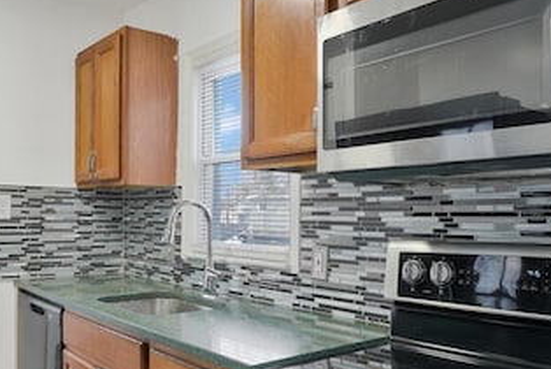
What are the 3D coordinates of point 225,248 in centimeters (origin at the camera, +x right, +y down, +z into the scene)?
(-23, 29, 251)

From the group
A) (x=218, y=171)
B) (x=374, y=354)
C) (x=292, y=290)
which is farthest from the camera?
(x=218, y=171)

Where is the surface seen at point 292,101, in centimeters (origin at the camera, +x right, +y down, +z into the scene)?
(4, -24, 174)

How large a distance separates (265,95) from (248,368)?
88cm

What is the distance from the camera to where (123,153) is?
2704 millimetres

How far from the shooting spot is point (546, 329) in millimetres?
1330

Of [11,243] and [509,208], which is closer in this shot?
[509,208]

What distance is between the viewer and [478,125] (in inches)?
48.4

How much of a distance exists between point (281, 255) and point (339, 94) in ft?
2.97

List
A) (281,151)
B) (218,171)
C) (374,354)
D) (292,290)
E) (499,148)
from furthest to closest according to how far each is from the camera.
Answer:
1. (218,171)
2. (292,290)
3. (281,151)
4. (374,354)
5. (499,148)

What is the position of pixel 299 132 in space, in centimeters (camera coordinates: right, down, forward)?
(6, -15, 170)

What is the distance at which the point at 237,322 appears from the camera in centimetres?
187

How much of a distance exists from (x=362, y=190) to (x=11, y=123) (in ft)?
6.50

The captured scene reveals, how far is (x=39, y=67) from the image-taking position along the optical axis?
3026 millimetres

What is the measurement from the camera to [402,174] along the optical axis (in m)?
1.49

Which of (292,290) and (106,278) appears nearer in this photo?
(292,290)

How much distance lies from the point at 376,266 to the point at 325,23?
77 cm

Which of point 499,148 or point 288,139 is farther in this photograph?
point 288,139

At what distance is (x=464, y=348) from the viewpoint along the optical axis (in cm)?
146

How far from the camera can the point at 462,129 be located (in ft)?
4.12

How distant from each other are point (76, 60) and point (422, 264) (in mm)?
2359

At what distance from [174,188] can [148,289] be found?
1.76 ft

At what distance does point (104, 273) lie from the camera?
314 cm
